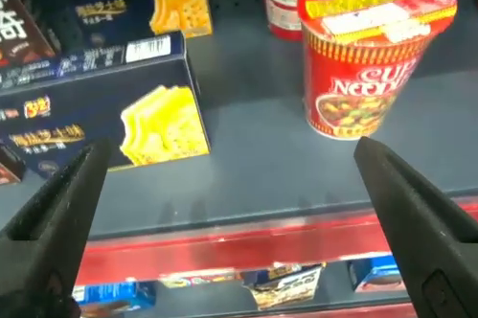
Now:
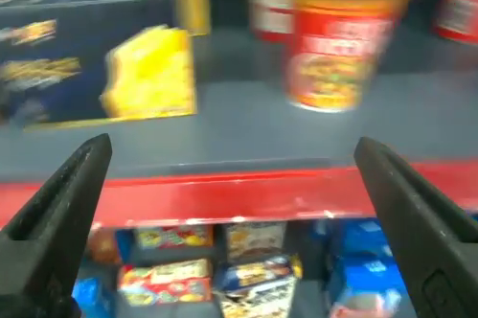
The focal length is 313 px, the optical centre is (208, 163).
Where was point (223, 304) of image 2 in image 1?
[254, 292]
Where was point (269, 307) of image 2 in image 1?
[297, 290]
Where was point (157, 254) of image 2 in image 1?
hidden
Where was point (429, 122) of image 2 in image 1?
[463, 144]
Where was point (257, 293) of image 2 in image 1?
[284, 284]
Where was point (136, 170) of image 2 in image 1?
[158, 232]
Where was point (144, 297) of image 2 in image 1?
[178, 282]
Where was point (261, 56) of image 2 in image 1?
[273, 60]
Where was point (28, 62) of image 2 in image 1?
[32, 135]
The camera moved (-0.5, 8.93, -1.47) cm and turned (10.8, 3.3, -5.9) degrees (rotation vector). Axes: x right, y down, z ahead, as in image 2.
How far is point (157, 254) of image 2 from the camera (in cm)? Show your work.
Same point in image 1: hidden, so can't triangulate
Estimated depth ≈ 63.9 cm
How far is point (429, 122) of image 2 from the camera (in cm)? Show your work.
Same point in image 1: (463, 144)
Lens distortion: small
Without the rotation = (463, 144) rotated by (-10.8, -3.3, 5.9) degrees = (435, 227)
Shift in y = 227 - 122 = 105 px
Pixels from centre = 227 - 163 = 64 px
Depth = (focal length · move down - pixels from centre · move ahead) / shift = (313 · 8.93 - 64 · (-1.47)) / 105 = (2795.09 - (-94.08)) / 105 = 2889.17 / 105 = 27.5 cm
